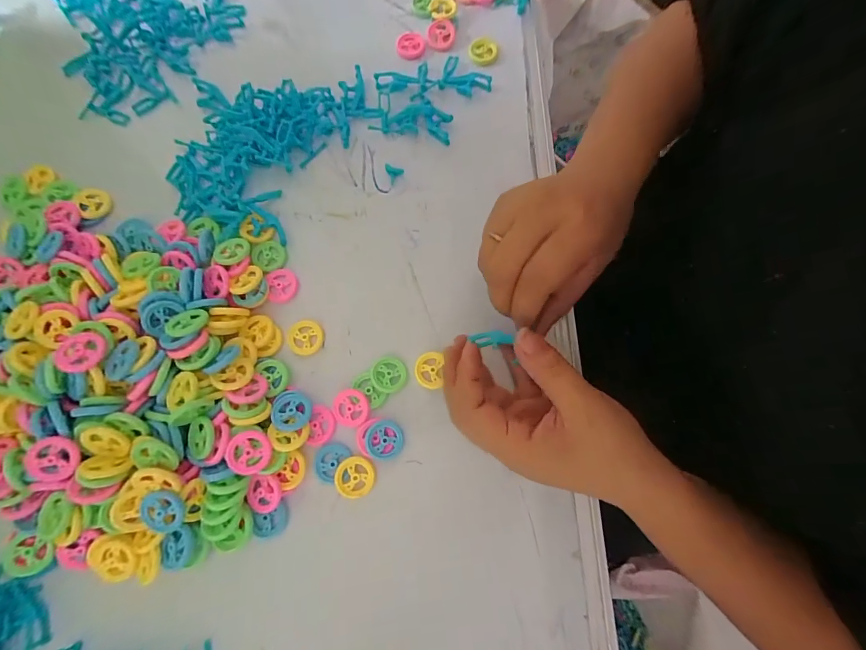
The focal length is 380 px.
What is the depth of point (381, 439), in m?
0.293
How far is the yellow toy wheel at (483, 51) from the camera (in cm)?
39.1
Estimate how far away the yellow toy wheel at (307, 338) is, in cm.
32.0
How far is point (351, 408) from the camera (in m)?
0.299
